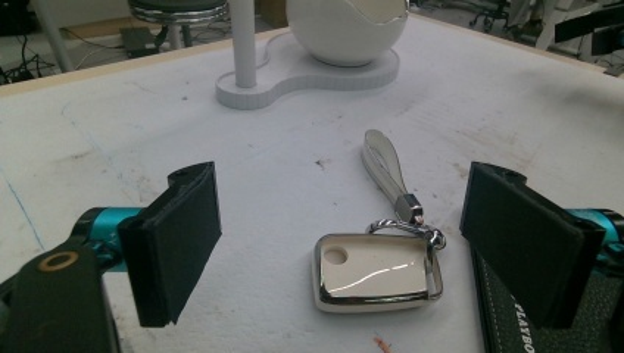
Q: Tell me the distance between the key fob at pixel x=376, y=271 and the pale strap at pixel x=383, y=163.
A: 0.097 m
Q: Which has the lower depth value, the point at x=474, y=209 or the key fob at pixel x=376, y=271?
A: The point at x=474, y=209
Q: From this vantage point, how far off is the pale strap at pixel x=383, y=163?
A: 0.240 m
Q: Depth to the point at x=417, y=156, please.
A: 0.268 m
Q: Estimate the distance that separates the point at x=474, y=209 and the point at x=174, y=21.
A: 1.112 m
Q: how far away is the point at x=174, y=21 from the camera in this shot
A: 0.977 m
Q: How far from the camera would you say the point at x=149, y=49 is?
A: 1.902 m
